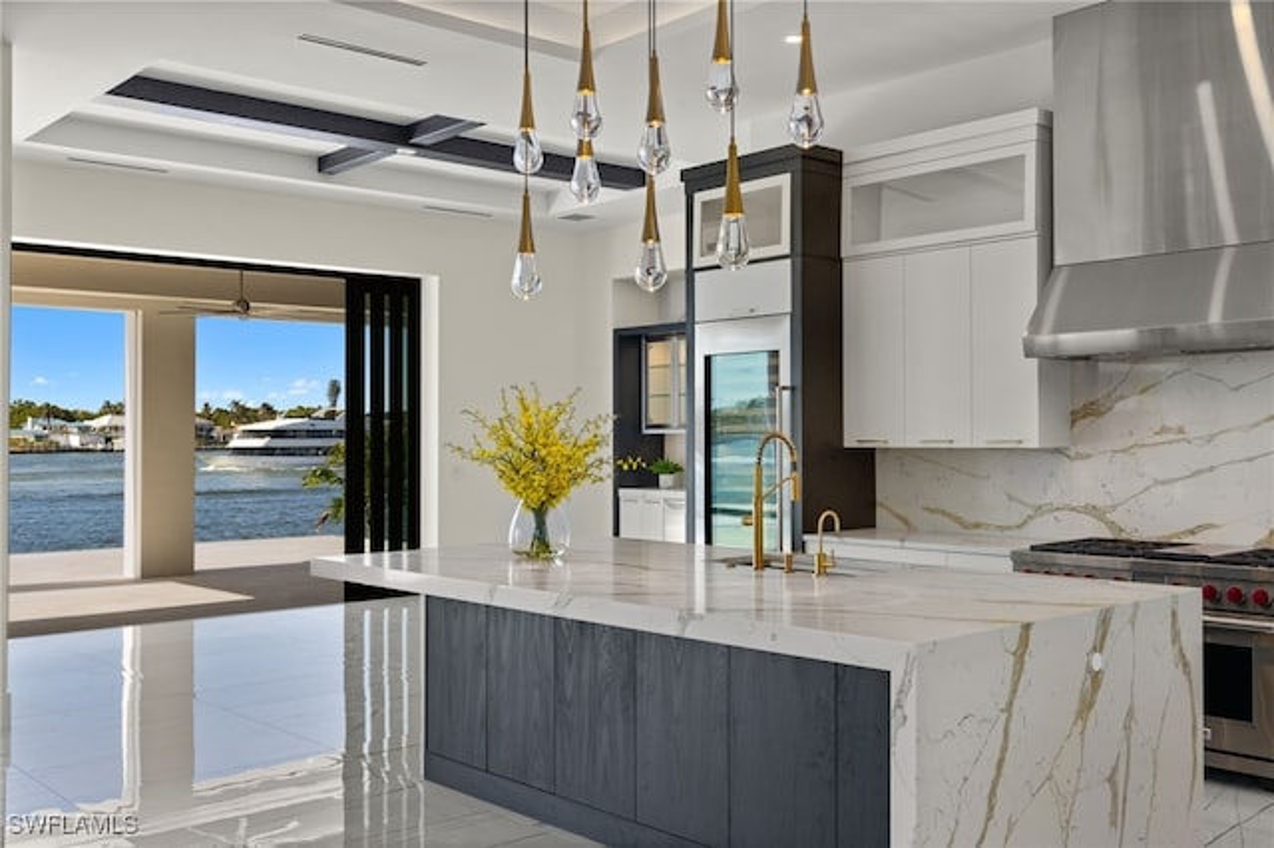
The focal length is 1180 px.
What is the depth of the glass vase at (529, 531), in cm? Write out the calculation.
Edge pixels: (508, 530), (570, 530)
Real size ≈ 20.9 cm
Apparent size = 570 - 508 = 62 px
Depth = focal length * real size / apparent size = 1180 * 20.9 / 62 = 397.8 cm
